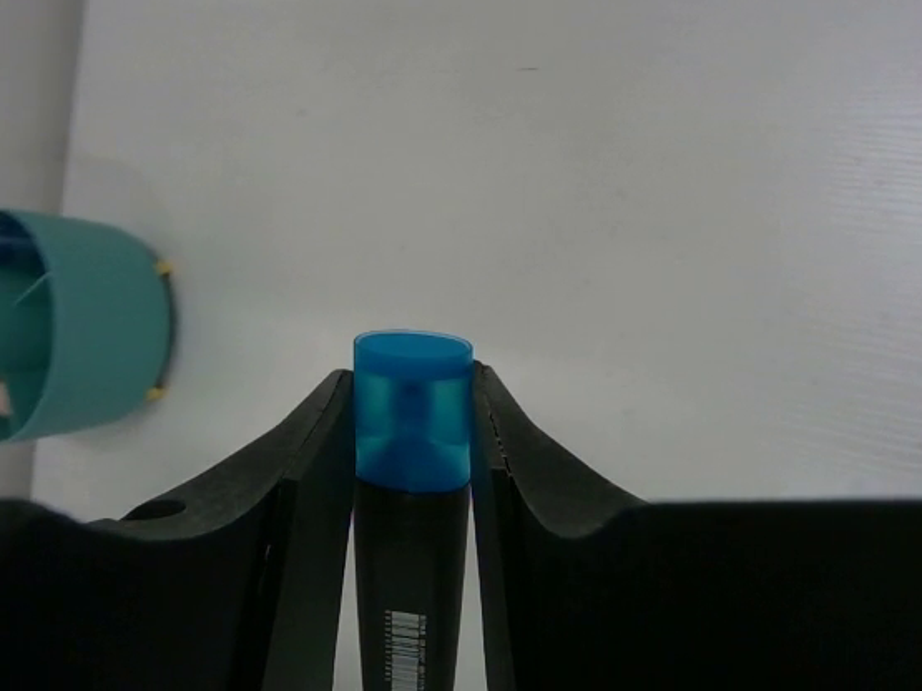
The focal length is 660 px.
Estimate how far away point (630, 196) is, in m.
0.310
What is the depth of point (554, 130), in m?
0.330
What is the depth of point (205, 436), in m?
0.445
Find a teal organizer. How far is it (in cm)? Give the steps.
Pixel: (72, 326)
Edge pixels: (48, 216), (48, 434)
Size in pixels = 434 - 216 = 218 px
Actual size ≈ 13.2 cm
Distance = focal length · actual size / size in pixels = 660 · 13.2 / 218 = 40.0 cm
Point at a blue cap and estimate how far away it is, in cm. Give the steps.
Pixel: (411, 374)
Edge pixels: (413, 333), (413, 492)
Size in pixels = 492 - 333 = 159 px
Actual size ≈ 3.4 cm
Distance = focal length · actual size / size in pixels = 660 · 3.4 / 159 = 14.1 cm
